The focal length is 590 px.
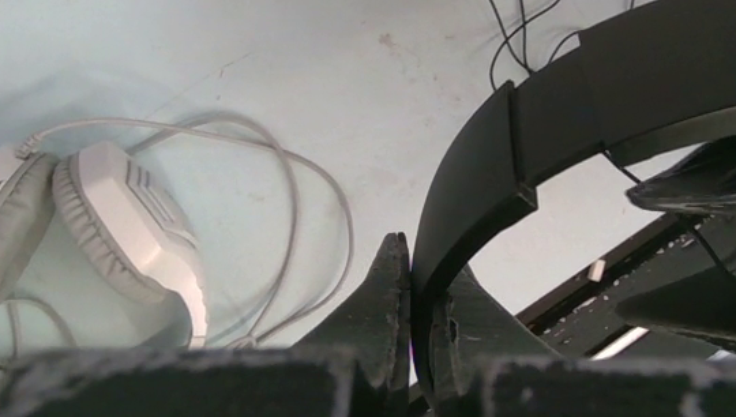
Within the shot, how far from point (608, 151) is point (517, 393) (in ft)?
0.152

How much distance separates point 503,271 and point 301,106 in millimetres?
227

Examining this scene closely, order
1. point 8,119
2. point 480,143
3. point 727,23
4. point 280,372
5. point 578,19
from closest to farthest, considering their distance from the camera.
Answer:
1. point 280,372
2. point 727,23
3. point 480,143
4. point 8,119
5. point 578,19

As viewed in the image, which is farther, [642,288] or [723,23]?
[642,288]

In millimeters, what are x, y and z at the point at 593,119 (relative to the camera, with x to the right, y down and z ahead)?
(29, -12, 73)

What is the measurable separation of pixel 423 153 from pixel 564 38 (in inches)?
6.70

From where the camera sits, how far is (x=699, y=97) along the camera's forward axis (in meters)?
0.065

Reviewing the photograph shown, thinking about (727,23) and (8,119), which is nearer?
(727,23)

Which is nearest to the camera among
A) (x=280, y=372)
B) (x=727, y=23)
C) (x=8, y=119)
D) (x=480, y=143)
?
(x=280, y=372)

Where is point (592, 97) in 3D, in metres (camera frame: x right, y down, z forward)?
(0.030, -0.015, 0.075)

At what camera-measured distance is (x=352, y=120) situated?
1.627 feet

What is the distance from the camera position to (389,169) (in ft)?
1.646

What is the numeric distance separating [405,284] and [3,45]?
1.550 ft

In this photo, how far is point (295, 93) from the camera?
0.489 meters

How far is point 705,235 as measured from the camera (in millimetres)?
535

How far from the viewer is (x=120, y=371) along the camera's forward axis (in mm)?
36

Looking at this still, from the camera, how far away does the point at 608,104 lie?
0.072 m

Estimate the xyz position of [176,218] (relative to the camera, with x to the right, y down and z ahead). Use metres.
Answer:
(-0.130, 0.006, 0.422)

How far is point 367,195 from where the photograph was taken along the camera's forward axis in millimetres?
501

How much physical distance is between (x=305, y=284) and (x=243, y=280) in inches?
1.98

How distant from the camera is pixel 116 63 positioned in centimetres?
47.3

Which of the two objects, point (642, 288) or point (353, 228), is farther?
point (642, 288)

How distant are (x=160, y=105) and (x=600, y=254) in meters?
0.403
